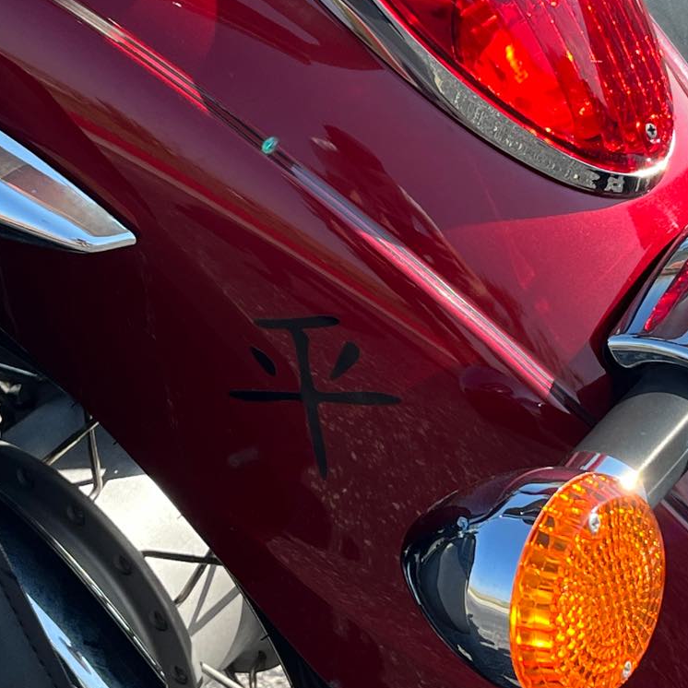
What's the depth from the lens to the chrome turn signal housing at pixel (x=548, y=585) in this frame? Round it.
93 centimetres
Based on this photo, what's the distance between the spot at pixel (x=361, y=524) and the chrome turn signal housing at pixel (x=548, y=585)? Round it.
14 centimetres
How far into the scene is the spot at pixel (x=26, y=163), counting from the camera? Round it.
104 centimetres
